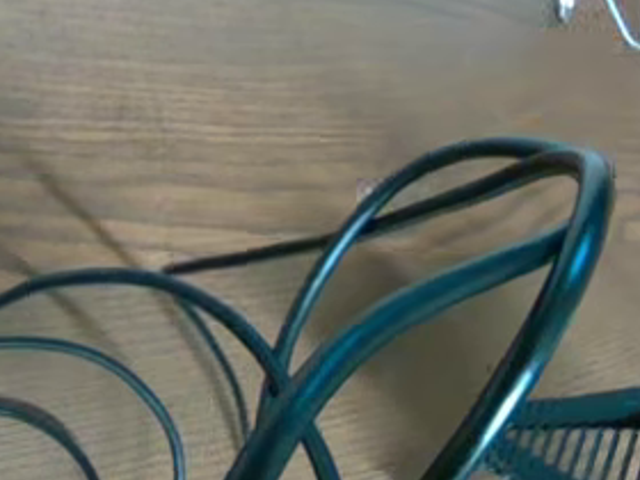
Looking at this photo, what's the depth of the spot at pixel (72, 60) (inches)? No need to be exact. Its depth is about 15 in.
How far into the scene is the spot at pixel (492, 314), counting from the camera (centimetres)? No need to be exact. Maybe 52 cm.
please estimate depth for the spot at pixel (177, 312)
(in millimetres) Depth: 377 mm.
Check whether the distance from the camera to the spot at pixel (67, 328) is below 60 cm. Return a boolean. true
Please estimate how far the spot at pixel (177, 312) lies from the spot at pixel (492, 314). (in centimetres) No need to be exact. Somewhere around 23 cm.
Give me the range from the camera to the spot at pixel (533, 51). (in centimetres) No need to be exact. Its depth is about 67 cm.
